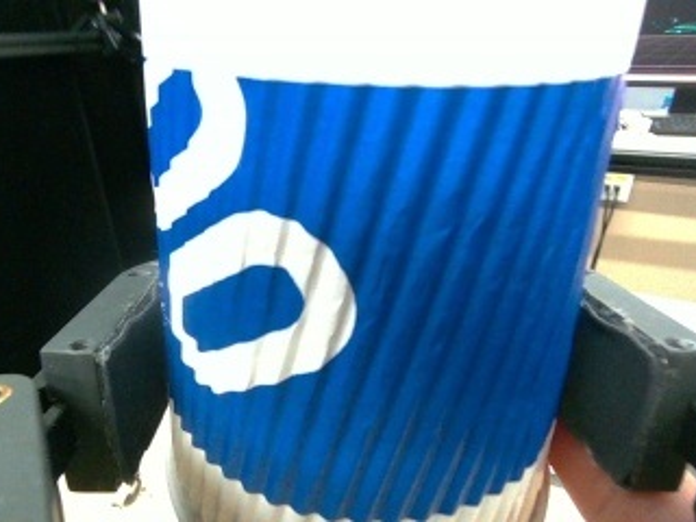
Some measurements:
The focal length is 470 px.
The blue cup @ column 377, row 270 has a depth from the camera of 53 millimetres.
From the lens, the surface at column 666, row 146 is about 1011 millimetres away.
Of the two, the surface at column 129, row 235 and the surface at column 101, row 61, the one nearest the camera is the surface at column 101, row 61.
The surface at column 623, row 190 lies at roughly 1288 millimetres from the camera.
